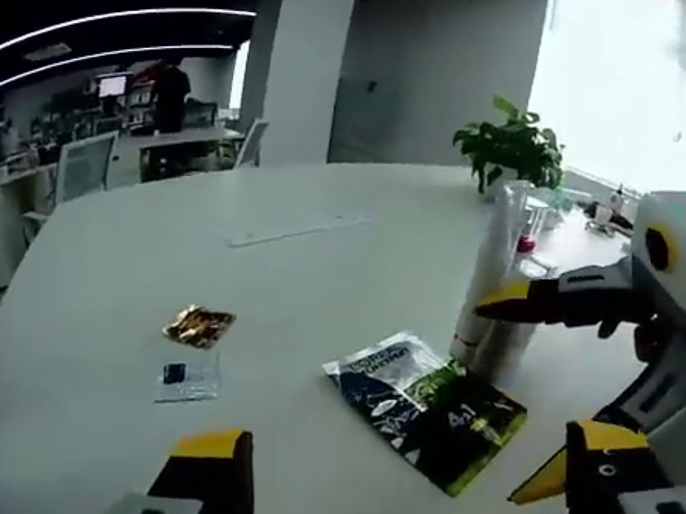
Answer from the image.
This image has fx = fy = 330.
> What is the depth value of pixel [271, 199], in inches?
29.7 in from the camera.
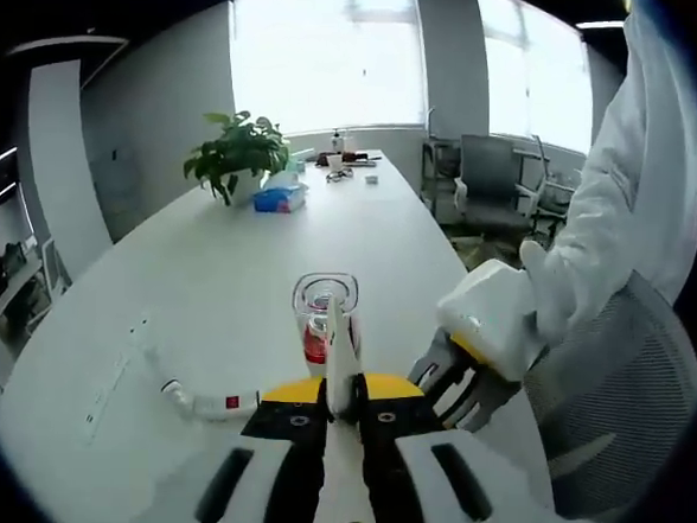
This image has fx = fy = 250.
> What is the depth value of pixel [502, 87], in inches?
67.0 in from the camera.
